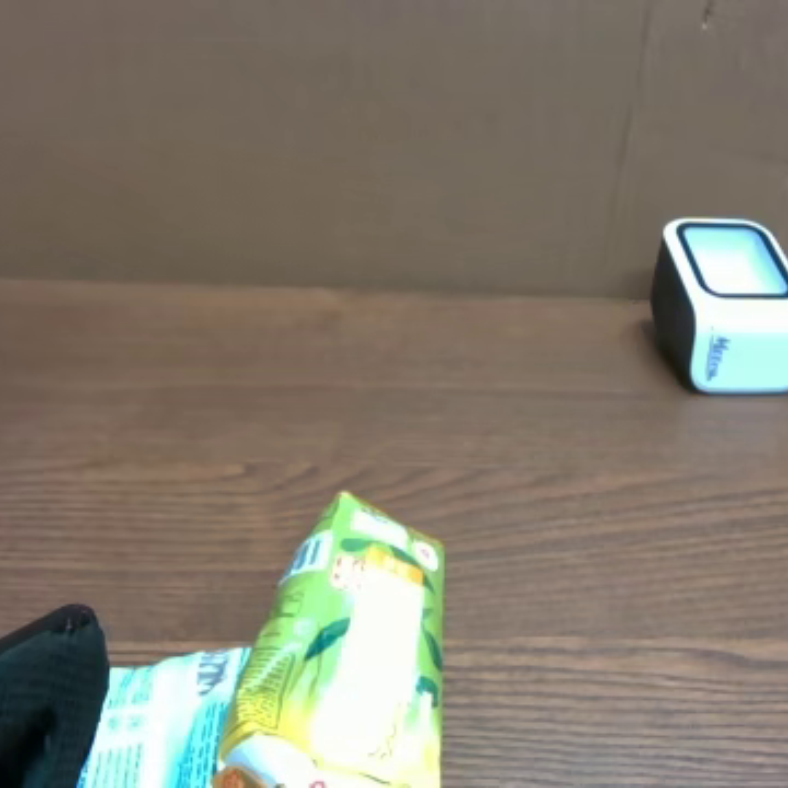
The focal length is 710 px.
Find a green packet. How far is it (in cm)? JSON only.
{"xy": [335, 725], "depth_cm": 22.1}
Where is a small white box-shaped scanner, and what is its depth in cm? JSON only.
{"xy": [729, 298], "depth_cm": 48.3}
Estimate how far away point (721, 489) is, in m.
0.406
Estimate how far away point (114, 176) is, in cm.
57.9
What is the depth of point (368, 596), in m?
0.255
